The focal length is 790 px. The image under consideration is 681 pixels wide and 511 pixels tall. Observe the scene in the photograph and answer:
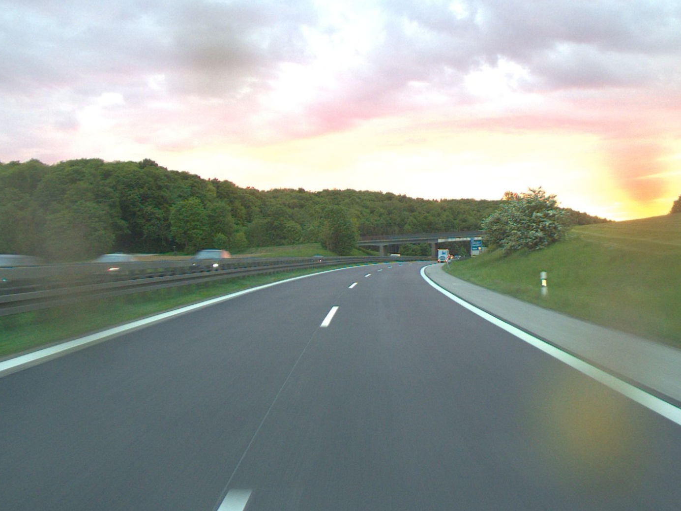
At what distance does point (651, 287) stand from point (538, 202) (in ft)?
113

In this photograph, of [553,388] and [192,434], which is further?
[553,388]

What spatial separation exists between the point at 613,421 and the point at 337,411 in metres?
2.57

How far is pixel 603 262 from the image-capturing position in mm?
32518

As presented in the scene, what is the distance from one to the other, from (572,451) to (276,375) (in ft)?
15.1

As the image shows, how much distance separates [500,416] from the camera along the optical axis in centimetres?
736

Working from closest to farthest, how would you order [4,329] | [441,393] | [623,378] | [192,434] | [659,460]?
[659,460], [192,434], [441,393], [623,378], [4,329]

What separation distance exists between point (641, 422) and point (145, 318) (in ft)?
41.2

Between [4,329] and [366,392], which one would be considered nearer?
[366,392]

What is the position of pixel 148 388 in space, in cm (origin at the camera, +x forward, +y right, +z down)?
(881, -209, 139)

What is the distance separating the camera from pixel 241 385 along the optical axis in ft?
29.8

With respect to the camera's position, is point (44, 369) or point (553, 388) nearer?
point (553, 388)

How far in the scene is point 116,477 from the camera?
5.49m

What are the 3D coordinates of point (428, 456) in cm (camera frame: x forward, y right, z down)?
(597, 66, 144)

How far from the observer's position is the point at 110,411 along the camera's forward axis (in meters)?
7.64

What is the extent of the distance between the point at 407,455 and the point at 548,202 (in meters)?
52.4

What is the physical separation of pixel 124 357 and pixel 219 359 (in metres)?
1.40

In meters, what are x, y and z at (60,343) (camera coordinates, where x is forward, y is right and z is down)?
(13.17, -4.52, 1.35)

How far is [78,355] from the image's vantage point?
1154 cm

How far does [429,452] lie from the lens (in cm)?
607

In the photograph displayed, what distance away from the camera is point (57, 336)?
13.6 meters

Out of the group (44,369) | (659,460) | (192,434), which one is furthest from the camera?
(44,369)

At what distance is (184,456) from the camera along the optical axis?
597 cm
